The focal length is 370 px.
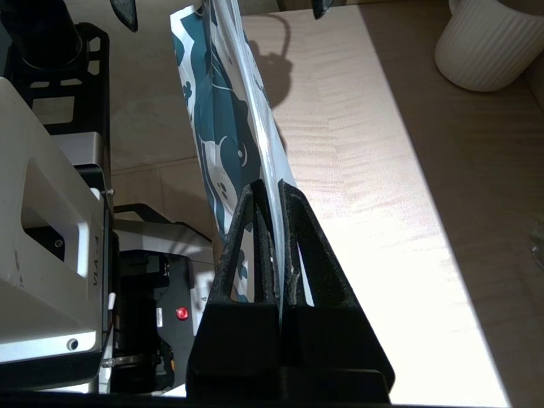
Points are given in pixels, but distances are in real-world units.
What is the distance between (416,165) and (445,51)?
0.460 ft

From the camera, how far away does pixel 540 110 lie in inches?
16.12

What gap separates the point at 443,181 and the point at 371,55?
0.17 m

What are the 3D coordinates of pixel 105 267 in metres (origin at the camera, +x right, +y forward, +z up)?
(-0.201, 0.425, -0.077)

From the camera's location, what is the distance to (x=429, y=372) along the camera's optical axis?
29.0cm

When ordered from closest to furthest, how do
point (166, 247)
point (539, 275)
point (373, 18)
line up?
point (539, 275), point (373, 18), point (166, 247)

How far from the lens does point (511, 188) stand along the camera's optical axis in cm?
36.6

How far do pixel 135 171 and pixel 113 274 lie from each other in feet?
2.57

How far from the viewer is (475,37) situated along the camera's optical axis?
373 millimetres

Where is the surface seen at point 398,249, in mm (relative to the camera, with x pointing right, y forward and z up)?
(110, 332, -39)

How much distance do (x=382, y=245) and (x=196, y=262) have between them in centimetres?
59.0

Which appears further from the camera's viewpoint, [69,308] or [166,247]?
[166,247]

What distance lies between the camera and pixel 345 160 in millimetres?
369

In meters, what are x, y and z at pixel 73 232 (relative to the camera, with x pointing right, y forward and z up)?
(-0.220, 0.387, -0.031)

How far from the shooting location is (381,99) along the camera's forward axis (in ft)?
1.33

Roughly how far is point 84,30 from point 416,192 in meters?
0.54

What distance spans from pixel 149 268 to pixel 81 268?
50.0 cm

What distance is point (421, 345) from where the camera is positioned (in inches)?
11.75

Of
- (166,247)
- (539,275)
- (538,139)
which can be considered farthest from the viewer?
(166,247)

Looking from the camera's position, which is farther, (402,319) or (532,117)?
(532,117)

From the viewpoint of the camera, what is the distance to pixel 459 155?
1.245ft

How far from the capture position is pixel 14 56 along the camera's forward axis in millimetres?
504
